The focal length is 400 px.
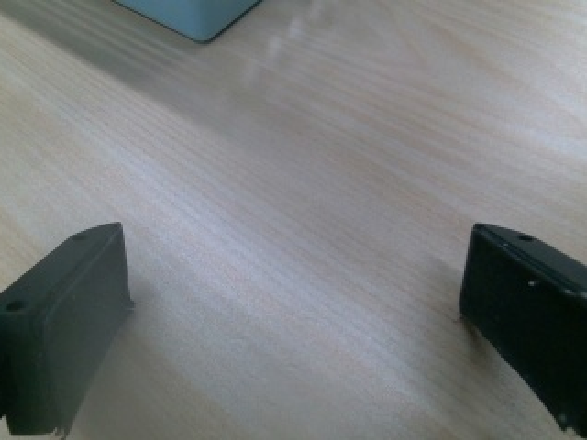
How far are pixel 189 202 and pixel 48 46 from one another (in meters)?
0.09

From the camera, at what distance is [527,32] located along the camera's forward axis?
0.15 metres

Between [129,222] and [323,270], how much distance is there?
5.5 centimetres

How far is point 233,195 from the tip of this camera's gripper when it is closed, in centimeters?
2.1

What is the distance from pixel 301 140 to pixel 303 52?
40 millimetres

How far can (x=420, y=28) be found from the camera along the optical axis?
0.15m

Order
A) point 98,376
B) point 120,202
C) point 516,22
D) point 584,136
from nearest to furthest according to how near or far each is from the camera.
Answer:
point 98,376
point 120,202
point 584,136
point 516,22

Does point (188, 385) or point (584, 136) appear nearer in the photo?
point (188, 385)

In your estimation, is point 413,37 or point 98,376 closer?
point 98,376

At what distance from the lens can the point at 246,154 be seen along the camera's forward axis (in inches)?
4.79

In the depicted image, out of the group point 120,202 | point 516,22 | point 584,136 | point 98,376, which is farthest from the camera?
point 516,22

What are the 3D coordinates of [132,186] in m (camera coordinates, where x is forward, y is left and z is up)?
(0.114, 0.047, 0.010)

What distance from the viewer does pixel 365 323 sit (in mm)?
100

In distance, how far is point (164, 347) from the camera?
94mm

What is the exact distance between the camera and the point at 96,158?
11.7cm

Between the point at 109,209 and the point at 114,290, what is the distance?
0.122ft

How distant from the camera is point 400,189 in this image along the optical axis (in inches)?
4.69

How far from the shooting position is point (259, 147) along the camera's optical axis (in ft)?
0.40

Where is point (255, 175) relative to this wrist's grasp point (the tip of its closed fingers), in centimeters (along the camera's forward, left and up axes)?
(0.5, 1.0, 2.0)

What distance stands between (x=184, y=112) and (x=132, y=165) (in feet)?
0.08

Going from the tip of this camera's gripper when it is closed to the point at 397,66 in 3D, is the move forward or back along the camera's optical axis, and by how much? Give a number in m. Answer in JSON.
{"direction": "forward", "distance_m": 0.030}

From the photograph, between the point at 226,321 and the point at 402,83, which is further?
the point at 402,83

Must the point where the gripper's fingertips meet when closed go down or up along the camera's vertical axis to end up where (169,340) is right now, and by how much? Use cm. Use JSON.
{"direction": "down", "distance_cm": 2.3}

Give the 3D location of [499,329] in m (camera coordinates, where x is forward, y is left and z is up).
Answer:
(0.080, -0.039, -0.021)

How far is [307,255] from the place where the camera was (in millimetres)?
107

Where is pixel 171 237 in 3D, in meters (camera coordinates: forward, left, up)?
(0.107, 0.034, -0.005)
